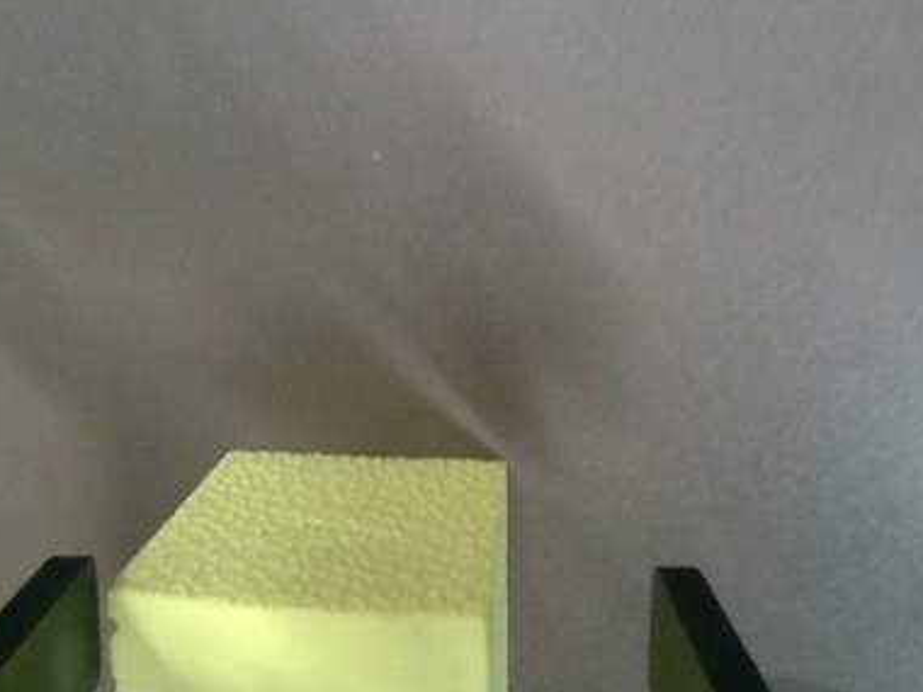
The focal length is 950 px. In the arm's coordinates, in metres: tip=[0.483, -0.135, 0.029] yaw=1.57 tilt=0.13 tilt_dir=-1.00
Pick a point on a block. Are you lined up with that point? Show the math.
Block: at (316, 637)
Spot straight below the gripper: (376, 613)
Error right in the image ~ -0.005 m
Error up in the image ~ 0.010 m (as if seen from straight overhead; perspective puts the point's pixel below the landing spot)
Image right, in the arm's axes = (cos(yaw), sin(yaw)) = (cos(1.57), sin(1.57)) = (0.001, 1.000)
Image up, in the arm's axes = (-sin(yaw), cos(yaw)) = (-1.000, 0.001)
Move = error right * image right + error up * image up = -0.005 * (0.001, 1.000) + 0.010 * (-1.000, 0.001) = (-0.010, -0.005) m
Target = tip + move = (0.483, -0.135) + (-0.010, -0.005) = (0.473, -0.140) m
Length of the move = sqrt((-0.010)**2 + (-0.005)**2) = 0.011 m
Lined up (within 0.02 m)? 0.011 < 0.02, so yes
